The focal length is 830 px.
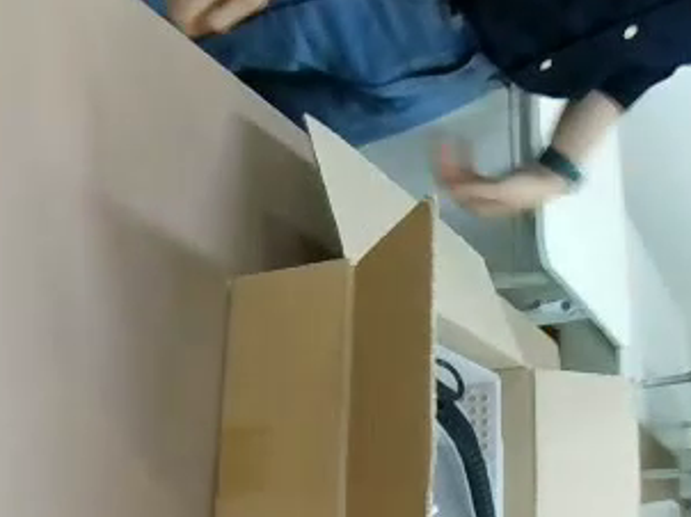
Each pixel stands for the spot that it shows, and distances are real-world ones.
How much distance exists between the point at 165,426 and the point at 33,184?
17.4 cm

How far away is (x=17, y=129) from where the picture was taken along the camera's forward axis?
449 mm

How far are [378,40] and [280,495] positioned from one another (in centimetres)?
51.7

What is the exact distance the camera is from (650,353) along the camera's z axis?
7.569ft

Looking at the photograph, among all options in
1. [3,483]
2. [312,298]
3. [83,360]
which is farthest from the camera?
[312,298]

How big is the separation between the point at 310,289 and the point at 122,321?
124 millimetres

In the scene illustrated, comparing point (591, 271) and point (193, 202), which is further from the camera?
point (591, 271)

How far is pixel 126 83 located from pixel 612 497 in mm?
616

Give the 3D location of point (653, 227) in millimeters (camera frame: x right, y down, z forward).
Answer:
(1079, -126, 2793)

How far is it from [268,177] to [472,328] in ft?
0.698

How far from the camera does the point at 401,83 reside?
2.947ft

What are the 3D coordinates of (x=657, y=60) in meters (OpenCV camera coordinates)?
(0.319, -0.211, 0.805)

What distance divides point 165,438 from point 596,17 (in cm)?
55.0

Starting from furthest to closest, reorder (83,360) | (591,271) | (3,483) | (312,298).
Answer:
1. (591,271)
2. (312,298)
3. (83,360)
4. (3,483)

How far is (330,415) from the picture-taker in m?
0.505

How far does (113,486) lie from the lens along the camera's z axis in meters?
0.464

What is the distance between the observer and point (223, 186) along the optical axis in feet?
1.975

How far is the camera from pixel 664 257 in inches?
117.69

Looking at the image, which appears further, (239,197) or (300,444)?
(239,197)

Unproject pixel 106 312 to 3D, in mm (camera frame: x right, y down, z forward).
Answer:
(-144, 30, 487)

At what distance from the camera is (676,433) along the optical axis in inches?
92.84

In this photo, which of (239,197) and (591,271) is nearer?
(239,197)

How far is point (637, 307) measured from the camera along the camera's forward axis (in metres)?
2.241
